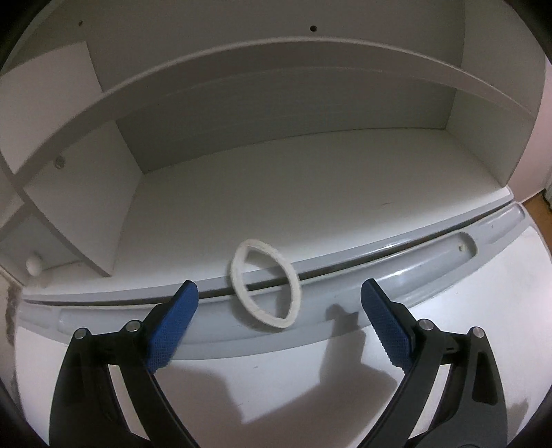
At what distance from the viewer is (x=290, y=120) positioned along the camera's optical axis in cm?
21.8

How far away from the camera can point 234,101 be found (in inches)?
7.47

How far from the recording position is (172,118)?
0.609 ft

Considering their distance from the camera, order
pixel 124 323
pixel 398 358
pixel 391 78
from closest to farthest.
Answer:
pixel 398 358
pixel 124 323
pixel 391 78

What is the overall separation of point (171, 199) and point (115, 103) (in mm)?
141

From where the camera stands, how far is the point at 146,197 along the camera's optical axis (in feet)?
0.629

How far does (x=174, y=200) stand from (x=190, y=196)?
0.017m

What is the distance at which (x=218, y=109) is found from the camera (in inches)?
7.56

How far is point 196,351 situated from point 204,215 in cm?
10.6

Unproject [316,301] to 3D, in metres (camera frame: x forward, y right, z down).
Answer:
(0.117, 0.024, 0.046)

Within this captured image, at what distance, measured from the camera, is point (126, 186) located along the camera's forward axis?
0.183 metres

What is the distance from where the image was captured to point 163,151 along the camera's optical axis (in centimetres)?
21.0

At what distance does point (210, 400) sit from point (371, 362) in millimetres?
93

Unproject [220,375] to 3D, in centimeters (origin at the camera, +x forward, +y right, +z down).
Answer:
(9.4, -3.2, 8.6)

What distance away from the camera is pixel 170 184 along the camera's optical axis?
0.200 metres

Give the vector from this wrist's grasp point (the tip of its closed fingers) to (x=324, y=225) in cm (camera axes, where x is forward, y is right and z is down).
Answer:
(2.0, 3.5, -3.4)

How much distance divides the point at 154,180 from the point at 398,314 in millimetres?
250

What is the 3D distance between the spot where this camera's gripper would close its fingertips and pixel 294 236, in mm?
33

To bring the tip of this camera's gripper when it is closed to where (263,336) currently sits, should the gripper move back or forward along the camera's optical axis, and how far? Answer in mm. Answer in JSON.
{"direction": "back", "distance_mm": 23}

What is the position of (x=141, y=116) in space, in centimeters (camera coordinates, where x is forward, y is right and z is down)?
(17.0, -14.3, -11.4)

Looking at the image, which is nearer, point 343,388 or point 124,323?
point 343,388

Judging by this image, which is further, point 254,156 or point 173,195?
point 254,156

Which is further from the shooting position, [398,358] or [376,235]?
[376,235]

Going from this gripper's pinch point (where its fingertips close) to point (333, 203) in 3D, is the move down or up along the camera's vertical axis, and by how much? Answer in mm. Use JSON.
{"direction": "up", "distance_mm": 51}

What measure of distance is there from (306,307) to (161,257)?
11.2 centimetres

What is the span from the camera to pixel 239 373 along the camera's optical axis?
0.311 feet

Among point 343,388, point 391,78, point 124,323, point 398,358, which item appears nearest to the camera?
point 398,358
